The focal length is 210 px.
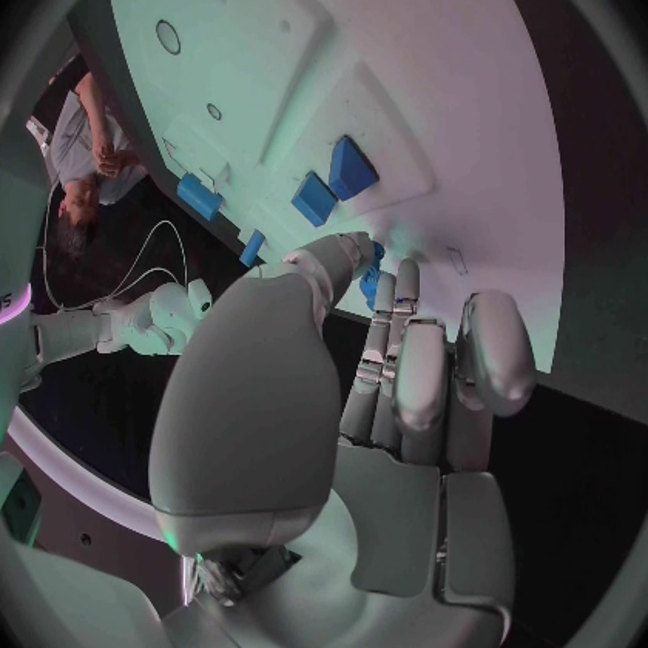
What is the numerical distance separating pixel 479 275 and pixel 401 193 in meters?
0.064

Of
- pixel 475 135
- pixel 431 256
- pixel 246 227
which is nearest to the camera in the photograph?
pixel 475 135

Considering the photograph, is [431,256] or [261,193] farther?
[261,193]

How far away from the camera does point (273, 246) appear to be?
0.863 ft

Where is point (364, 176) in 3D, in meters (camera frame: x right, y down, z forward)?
(0.019, -0.054, 0.085)

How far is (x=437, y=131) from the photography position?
6.0cm

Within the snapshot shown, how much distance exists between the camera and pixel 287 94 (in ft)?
0.239

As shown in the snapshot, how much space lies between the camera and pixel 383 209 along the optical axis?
11.6cm

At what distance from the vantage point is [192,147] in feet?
0.471

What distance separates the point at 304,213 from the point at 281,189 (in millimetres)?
50

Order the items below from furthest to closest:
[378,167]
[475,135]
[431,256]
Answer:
1. [431,256]
2. [378,167]
3. [475,135]

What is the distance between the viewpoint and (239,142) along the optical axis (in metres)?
0.117

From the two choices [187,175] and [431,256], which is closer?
[431,256]

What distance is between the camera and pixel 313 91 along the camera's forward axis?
0.238ft

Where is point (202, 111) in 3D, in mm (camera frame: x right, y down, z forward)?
(-90, -124, 107)

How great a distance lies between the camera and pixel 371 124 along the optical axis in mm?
68

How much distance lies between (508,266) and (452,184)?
0.050 metres

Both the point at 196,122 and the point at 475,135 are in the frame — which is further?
the point at 196,122

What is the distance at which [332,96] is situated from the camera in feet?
0.212

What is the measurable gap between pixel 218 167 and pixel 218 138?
3.1cm

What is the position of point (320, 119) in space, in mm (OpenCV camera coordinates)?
(-2, -74, 77)

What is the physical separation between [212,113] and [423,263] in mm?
169

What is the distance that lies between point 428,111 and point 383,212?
0.062m
